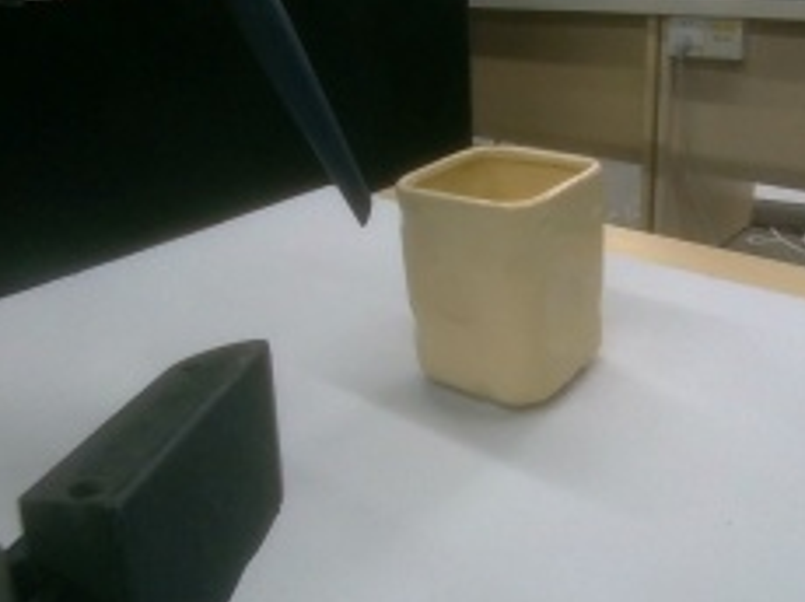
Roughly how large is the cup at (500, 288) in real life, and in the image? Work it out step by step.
Real size ≈ 13.3 cm
Edges: (500, 148), (500, 400)
Size in pixels = 400 − 148 = 252 px
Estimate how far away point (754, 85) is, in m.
1.546
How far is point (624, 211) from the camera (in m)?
1.815
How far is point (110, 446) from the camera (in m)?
0.072
